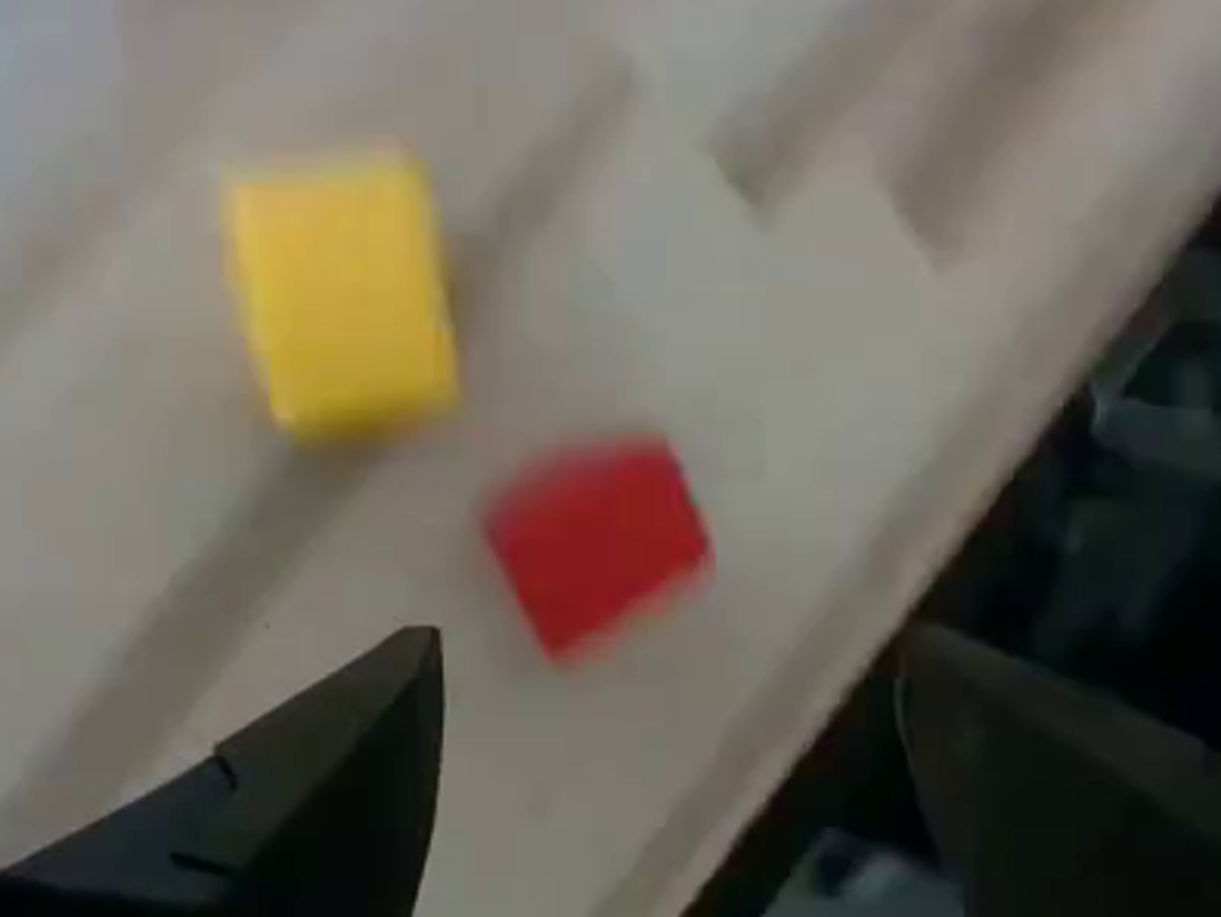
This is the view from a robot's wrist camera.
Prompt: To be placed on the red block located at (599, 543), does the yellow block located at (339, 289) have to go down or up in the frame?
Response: down

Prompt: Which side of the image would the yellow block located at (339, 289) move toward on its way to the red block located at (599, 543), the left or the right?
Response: right

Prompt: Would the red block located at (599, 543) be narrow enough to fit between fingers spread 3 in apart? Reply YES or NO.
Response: YES

